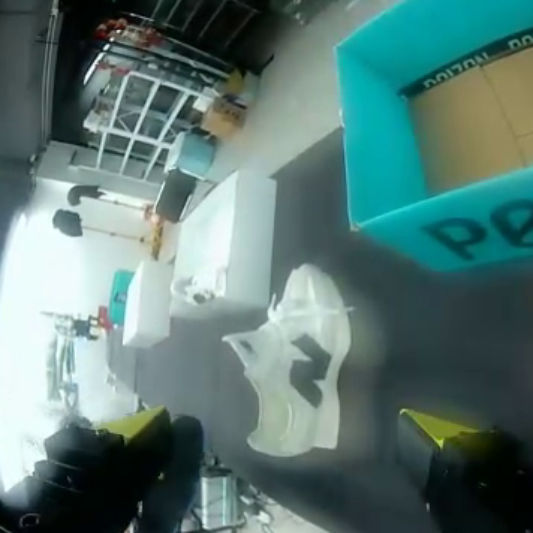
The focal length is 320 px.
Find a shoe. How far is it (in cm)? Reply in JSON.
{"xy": [295, 358], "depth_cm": 41.8}
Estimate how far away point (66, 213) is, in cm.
366.0
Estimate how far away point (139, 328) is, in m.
1.146
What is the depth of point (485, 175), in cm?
29.4
